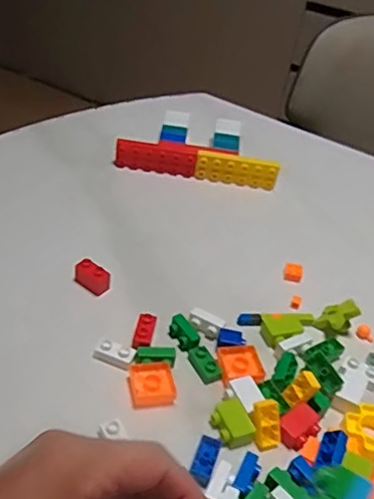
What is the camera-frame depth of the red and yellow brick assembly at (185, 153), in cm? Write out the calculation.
Edges: (115, 143), (280, 168)
Actual size across the line of sight: about 20.2 cm
Apparent size = sqrt((280 - 115)^2 + (168 - 143)^2) = 167 px
Focal length: about 570 px
Depth = focal length * actual size / apparent size = 570 * 20.2 / 167 = 68.9 cm
